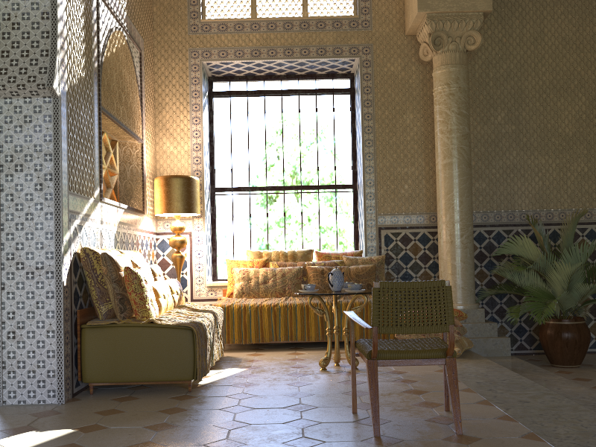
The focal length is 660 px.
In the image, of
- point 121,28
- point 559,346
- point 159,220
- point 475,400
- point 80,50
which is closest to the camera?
point 475,400

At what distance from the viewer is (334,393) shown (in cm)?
679

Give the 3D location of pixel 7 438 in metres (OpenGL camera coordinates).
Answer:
(-2.37, -1.75, -5.28)

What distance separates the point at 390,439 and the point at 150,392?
3.06m

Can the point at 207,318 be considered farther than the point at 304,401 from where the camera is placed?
Yes

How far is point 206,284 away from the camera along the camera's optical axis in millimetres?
11528

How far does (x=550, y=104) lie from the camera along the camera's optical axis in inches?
467

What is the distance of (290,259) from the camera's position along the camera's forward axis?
37.2ft

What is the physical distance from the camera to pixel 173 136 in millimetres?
11725

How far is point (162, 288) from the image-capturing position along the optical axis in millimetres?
8096

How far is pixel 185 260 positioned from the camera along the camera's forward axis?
1160cm

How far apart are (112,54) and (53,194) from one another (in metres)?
3.00

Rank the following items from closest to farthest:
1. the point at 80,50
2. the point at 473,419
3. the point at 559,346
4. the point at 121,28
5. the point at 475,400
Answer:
the point at 473,419 → the point at 475,400 → the point at 80,50 → the point at 121,28 → the point at 559,346

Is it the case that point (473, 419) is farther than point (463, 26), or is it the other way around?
point (463, 26)

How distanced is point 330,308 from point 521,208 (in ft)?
13.4

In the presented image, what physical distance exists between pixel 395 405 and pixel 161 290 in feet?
10.7

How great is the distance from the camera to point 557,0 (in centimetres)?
1197

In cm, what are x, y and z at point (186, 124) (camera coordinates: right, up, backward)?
(-198, 176, -1174)

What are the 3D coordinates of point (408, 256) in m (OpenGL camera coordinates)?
(1.95, -0.59, -11.67)

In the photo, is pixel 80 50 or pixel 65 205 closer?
pixel 65 205

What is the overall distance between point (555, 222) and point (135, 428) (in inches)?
345

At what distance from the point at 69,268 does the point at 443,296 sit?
392 centimetres

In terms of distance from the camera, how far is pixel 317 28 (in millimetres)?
11874
